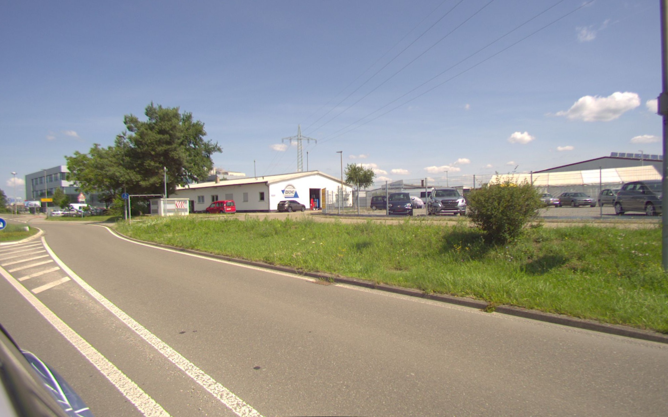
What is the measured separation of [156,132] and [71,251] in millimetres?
22814

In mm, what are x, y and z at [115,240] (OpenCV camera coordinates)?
(-10217, 1550, 16635)

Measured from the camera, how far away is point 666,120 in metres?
5.19

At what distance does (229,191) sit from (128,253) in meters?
41.2

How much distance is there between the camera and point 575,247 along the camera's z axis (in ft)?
21.9

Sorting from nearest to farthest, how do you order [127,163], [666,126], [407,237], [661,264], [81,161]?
[666,126] < [661,264] < [407,237] < [127,163] < [81,161]

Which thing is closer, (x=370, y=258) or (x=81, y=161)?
(x=370, y=258)

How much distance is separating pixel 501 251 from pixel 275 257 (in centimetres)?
516

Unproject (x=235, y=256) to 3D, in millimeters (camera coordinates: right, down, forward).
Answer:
(-2629, 1346, 9713)

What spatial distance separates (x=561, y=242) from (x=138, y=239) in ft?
52.6

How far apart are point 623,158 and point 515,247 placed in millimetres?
65095

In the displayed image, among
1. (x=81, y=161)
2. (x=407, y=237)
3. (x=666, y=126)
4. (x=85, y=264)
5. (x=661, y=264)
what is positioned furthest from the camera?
(x=81, y=161)

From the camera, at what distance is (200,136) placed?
46031 millimetres

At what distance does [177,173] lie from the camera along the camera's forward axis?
126 ft

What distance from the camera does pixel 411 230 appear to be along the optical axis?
8833mm

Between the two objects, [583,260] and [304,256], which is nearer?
[583,260]

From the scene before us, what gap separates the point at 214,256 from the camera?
10283 mm

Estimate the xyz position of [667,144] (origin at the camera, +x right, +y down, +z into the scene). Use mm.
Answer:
(5076, -918, 5210)

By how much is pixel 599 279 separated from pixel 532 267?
94 cm

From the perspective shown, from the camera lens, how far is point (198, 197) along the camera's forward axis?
5730cm

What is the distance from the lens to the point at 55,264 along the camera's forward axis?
9.73m

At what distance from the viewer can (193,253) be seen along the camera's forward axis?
11259mm

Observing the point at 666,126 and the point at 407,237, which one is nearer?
the point at 666,126
